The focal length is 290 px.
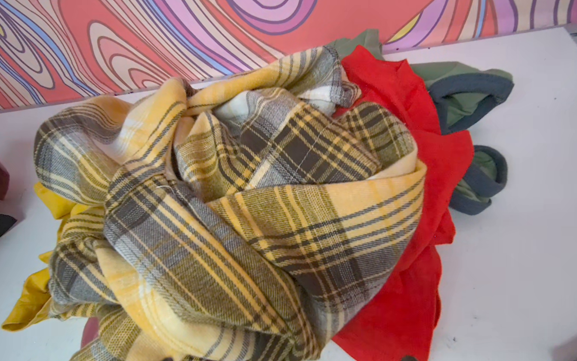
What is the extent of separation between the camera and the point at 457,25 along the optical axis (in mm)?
458

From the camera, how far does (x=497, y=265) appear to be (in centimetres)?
25.9

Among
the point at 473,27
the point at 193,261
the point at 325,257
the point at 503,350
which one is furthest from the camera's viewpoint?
the point at 473,27

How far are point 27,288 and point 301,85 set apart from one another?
0.348m

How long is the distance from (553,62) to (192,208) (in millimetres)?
474

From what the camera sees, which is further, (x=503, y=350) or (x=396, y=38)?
(x=396, y=38)

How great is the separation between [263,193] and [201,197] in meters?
0.049

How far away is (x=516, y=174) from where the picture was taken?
30.7cm

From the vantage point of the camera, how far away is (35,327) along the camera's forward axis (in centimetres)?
31.5

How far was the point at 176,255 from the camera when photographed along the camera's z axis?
172 mm

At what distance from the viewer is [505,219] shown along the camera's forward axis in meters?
0.282

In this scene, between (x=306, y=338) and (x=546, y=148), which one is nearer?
(x=306, y=338)

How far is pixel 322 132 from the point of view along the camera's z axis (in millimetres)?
212

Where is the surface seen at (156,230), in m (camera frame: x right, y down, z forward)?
(-0.087, 0.031, 0.186)

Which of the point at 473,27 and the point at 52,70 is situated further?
the point at 52,70

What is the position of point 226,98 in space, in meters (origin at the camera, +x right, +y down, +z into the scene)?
(-0.058, -0.070, 0.272)

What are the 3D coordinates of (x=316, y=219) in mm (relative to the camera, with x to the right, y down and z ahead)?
(18, 25, 193)

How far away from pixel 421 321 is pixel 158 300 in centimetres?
19.9

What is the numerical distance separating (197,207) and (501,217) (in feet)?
0.938

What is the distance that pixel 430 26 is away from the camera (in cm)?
46.4

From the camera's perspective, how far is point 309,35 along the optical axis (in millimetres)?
492

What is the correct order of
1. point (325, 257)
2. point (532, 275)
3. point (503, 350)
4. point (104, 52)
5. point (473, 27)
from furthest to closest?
point (104, 52), point (473, 27), point (532, 275), point (503, 350), point (325, 257)

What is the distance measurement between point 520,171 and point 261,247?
0.958ft
